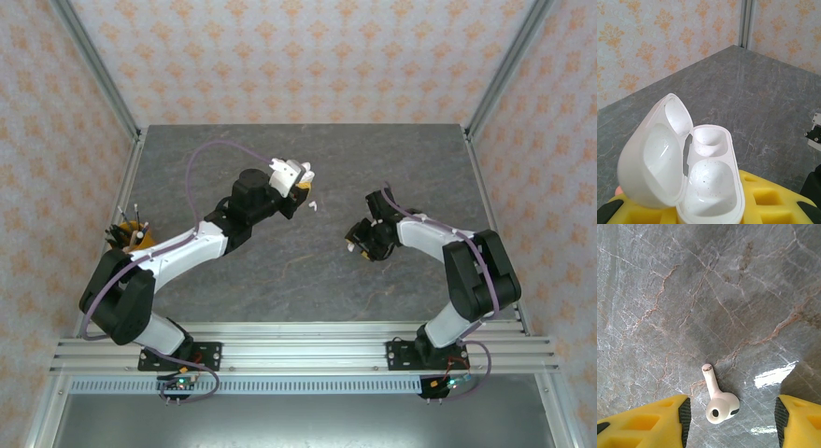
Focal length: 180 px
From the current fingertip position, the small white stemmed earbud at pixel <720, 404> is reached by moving 0.007 m left, 0.004 m down and 0.003 m forward.
